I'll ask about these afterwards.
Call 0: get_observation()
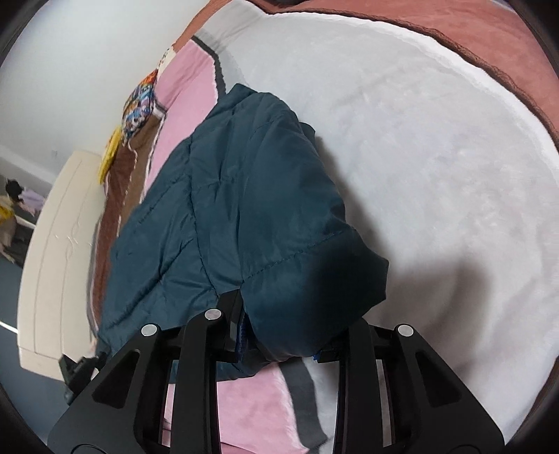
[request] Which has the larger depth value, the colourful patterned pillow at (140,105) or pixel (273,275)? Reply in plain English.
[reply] I'd go with the colourful patterned pillow at (140,105).
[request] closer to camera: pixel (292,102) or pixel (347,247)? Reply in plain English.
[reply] Closer: pixel (347,247)
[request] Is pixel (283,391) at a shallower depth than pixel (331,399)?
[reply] no
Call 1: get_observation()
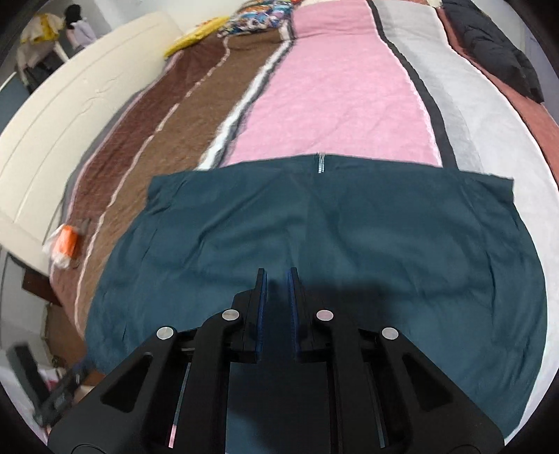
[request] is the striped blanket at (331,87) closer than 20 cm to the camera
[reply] no
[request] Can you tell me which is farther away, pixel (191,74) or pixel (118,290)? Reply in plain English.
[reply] Pixel (191,74), by depth.
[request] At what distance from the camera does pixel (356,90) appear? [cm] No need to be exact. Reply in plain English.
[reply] It's 33 cm away.
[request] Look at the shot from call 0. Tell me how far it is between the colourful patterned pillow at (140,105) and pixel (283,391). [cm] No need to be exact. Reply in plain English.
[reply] About 137 cm apart.
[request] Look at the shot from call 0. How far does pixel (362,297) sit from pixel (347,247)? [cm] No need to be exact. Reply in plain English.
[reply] Roughly 2 cm in a straight line.
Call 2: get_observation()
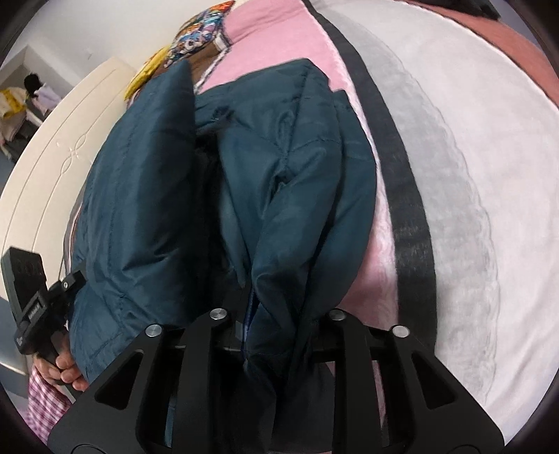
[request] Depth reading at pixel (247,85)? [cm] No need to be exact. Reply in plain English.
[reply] Looks like 21 cm.
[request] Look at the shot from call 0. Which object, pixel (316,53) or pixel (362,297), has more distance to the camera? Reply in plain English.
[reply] Pixel (316,53).
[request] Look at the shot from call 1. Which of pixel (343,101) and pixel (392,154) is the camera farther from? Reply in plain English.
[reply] Looks like pixel (343,101).
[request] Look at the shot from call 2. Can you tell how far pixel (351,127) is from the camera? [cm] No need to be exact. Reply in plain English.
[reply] Approximately 15 cm.
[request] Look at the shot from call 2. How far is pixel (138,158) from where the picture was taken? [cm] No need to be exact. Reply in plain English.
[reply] It's roughly 11 cm from the lens.
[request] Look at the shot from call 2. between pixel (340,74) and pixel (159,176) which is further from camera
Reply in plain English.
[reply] Pixel (340,74) is more distant.
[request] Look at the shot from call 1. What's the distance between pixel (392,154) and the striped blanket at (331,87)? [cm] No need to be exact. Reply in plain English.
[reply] Approximately 22 cm.
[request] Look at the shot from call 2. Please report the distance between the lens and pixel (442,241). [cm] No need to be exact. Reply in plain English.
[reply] Close to 10 cm.
